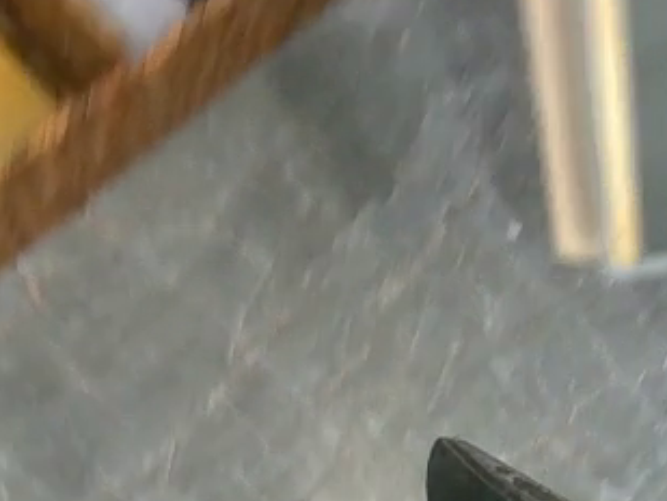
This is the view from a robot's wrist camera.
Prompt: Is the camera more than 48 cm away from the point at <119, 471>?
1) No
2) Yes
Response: 1) No

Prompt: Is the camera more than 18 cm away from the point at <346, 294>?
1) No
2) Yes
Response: 2) Yes

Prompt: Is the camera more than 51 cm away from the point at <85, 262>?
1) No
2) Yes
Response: 1) No

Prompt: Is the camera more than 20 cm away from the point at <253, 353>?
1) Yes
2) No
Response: 1) Yes

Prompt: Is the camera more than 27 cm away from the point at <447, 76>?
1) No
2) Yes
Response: 2) Yes

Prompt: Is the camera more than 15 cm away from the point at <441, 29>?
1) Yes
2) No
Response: 1) Yes

